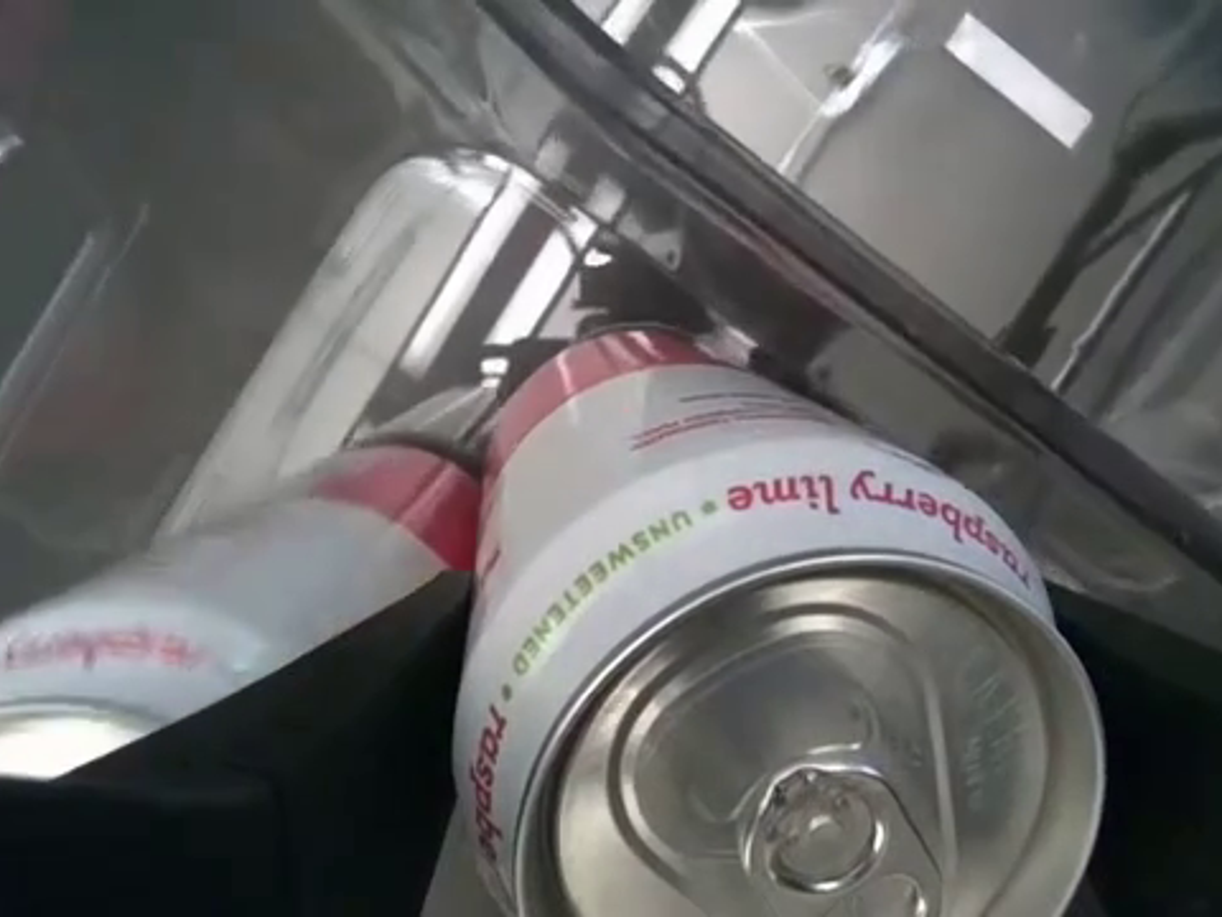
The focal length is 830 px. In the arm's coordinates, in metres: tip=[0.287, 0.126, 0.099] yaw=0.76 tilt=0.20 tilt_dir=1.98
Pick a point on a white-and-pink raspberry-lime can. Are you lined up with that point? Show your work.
White-and-pink raspberry-lime can: at (731, 666)
Spot straight below the gripper: (762, 612)
Gap right in the picture ≈ -0.008 m
Gap up in the picture ≈ 0.008 m, ignoring height (the point only appears below the landing spot because of the viewpoint)
Picture right, in the arm's axes = (cos(yaw), sin(yaw)) = (cos(0.76), sin(0.76)) = (0.725, 0.689)
Picture up, in the arm's axes = (-sin(yaw), cos(yaw)) = (-0.689, 0.725)
Move = gap right * picture right + gap up * picture up = -0.008 * (0.725, 0.689) + 0.008 * (-0.689, 0.725) = (-0.011, 0.000) m
Goal = tip + move = (0.287, 0.126) + (-0.011, 0.000) = (0.276, 0.126) m
Distance to move = sqrt((-0.011)^2 + 0.000^2) = 0.011 m
Lined up (within 0.02 m)? 0.011 < 0.02, so yes
